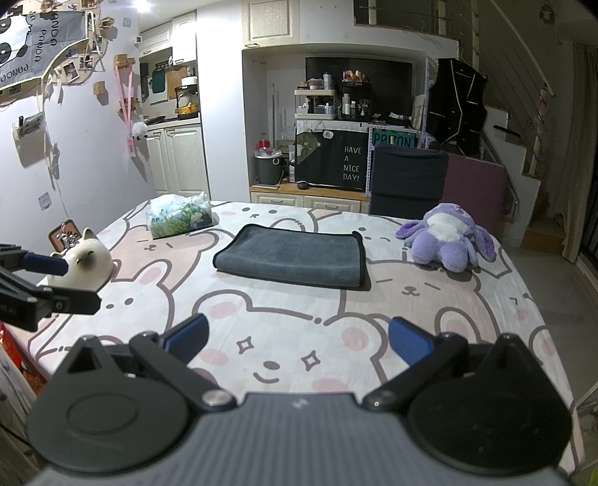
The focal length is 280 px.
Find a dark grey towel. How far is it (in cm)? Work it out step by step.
Position in the image: (268, 254)
Endpoints: (221, 250), (364, 261)
Size in the image = sqrt((364 - 221)**2 + (261 - 250)**2) = 143 px
True size ~ 30.4 cm
Distance = focal length * true size / size in the image = 280 * 30.4 / 143 = 59.5 cm
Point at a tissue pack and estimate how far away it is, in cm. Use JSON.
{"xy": [171, 215], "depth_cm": 66.5}
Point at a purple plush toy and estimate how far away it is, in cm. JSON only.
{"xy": [443, 238], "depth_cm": 54.3}
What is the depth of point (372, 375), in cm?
35.5
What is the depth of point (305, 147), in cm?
223.2
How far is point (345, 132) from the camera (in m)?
2.075
